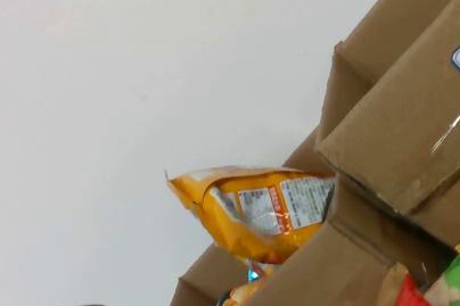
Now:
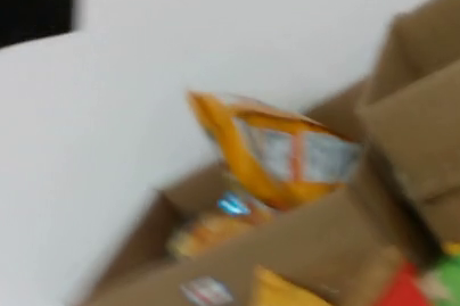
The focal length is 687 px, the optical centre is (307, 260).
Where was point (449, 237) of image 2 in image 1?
[456, 239]
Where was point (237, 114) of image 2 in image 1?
[210, 186]
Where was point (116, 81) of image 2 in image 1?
[108, 194]
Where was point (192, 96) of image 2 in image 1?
[172, 182]
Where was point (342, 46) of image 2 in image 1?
[299, 91]
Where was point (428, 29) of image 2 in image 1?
[371, 47]
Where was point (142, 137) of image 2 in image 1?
[149, 236]
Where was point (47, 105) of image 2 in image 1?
[55, 236]
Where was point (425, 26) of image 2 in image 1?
[367, 46]
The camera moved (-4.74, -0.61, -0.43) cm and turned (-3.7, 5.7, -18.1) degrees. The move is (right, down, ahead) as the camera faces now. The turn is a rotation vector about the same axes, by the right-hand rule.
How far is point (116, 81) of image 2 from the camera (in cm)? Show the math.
Same point in image 1: (108, 194)
Lens distortion: small
Corrected for the turn = (108, 194) rotated by (3.7, -5.7, 18.1) degrees = (69, 74)
Shift in x = 69 - 116 = -47 px
Pixels from centre = 69 - 307 = -238 px
Depth = (focal length * move right - pixels from centre * move ahead) / shift = (687 * (-4.74) - (-238) * (-0.43)) / (-47) = (-3256.38 - 102.34) / (-47) = -3358.72 / (-47) = 71.5 cm
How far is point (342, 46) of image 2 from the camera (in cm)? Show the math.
Same point in image 1: (299, 91)
Lens distortion: small
Corrected for the turn = (299, 91) rotated by (3.7, -5.7, 18.1) degrees = (292, 39)
Shift in x = 292 - 342 = -50 px
Pixels from centre = 292 - 307 = -15 px
Depth = (focal length * move right - pixels from centre * move ahead) / shift = (687 * (-4.74) - (-15) * (-0.43)) / (-50) = (-3256.38 - 6.45) / (-50) = -3262.83 / (-50) = 65.3 cm
